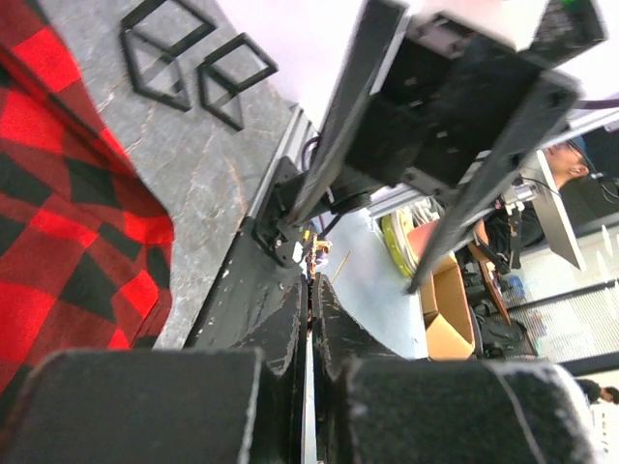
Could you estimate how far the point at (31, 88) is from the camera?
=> Roughly 25.8 cm
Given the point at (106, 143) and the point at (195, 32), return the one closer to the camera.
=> The point at (106, 143)
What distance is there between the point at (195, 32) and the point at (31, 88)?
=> Roughly 20.4 cm
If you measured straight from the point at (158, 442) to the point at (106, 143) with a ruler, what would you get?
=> Roughly 30.6 cm
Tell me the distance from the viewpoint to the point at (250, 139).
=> Roughly 53.5 cm
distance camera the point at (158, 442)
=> Roughly 2.9 cm
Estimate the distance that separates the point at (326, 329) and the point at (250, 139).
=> Roughly 48.2 cm
